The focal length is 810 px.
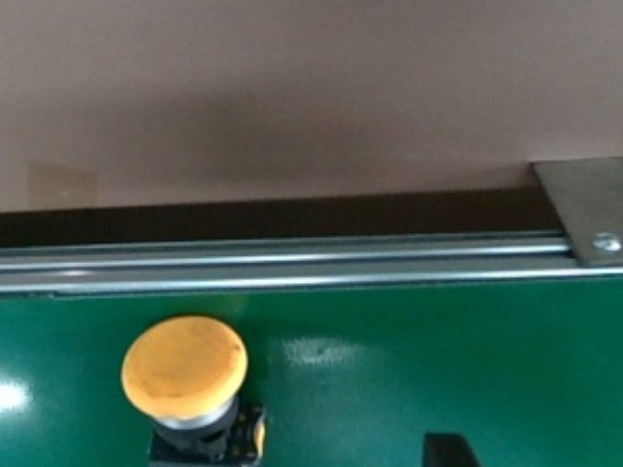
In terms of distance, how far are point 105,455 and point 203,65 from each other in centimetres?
15.1

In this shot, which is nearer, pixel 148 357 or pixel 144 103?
pixel 148 357

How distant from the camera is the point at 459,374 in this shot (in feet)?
0.902

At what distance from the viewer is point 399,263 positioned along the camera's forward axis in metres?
0.264

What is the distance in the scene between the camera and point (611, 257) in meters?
0.252

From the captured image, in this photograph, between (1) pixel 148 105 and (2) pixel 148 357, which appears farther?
(1) pixel 148 105

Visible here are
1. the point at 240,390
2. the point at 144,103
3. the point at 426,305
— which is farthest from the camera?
the point at 144,103

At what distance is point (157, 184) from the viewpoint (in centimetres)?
32.3

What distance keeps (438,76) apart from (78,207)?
155 mm

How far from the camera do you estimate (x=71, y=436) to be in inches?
11.85

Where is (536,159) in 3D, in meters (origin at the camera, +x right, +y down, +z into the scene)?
(0.084, -0.028, 0.309)

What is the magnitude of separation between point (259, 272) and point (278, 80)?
0.077 m

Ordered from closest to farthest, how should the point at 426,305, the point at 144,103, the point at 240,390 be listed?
the point at 426,305 → the point at 240,390 → the point at 144,103

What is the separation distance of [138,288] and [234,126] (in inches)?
3.07

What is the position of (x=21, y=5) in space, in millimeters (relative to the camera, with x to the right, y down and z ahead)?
(-108, -85, 286)

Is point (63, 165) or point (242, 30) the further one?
point (63, 165)

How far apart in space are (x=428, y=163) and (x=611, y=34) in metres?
0.079

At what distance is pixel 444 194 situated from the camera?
1.047ft

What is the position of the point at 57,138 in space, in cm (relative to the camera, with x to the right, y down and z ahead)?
(-10.2, -3.8, 31.5)

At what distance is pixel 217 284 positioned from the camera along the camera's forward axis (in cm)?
26.4

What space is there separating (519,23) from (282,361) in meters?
0.143

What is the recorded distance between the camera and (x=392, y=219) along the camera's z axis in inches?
12.83

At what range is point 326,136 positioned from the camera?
0.308 metres
